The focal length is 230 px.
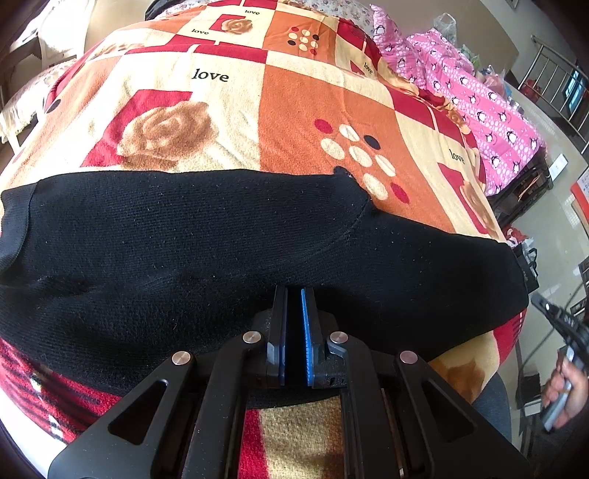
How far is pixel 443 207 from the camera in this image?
0.882 ft

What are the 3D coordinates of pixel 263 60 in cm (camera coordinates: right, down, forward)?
(-4.6, -29.1, 28.0)

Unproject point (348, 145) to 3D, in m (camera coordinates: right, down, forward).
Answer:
(0.072, -0.122, 0.266)

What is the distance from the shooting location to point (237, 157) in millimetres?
192

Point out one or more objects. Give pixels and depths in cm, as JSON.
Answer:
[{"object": "fleecy rose-print blanket", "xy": [294, 103], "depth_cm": 27.6}]

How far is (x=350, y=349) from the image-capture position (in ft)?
0.23

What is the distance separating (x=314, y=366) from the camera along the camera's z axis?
6.8cm

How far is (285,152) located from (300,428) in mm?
227

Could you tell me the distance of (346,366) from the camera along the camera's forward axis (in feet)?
0.21

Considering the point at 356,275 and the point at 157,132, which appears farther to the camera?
the point at 157,132

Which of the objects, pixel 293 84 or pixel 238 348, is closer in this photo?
pixel 238 348

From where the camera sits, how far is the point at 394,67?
31.02 inches

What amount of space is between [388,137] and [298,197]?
0.27 metres

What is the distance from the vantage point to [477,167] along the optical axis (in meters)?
0.53

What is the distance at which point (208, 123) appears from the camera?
0.21m

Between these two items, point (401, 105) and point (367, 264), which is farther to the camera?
point (401, 105)

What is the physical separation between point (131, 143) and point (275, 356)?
22.3cm

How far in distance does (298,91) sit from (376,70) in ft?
2.55
